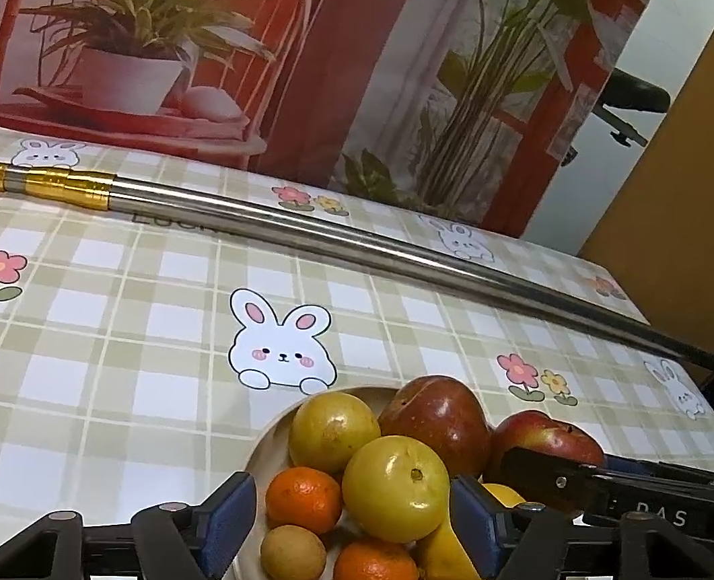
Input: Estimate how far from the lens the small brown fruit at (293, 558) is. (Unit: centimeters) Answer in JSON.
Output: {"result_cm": 18.5}
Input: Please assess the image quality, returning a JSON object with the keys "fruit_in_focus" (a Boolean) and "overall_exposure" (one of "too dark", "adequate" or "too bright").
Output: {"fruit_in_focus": true, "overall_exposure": "adequate"}
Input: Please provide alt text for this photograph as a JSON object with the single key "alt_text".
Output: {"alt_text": "A robotic gripper positioned over a plate of assorted fruit on a checked tablecloth printed with rabbits and flowers, with a metal pole lying behind it."}
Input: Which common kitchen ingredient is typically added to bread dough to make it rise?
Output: Yeast
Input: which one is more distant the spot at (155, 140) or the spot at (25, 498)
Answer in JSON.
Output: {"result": "spot at (155, 140)"}
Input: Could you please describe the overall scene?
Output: A dark gripper reaches towards a plate holding red, yellow, orange and brown fruit. The plate rests on a checked surface decorated with cartoon rabbits and flowers, across which a shiny metal pole lies diagonally. Behind it is a large printed image of potted plants and red furniture.
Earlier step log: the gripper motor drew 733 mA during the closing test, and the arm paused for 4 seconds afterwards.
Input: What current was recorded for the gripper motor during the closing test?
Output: The gripper motor drew 733 mA during the closing test.
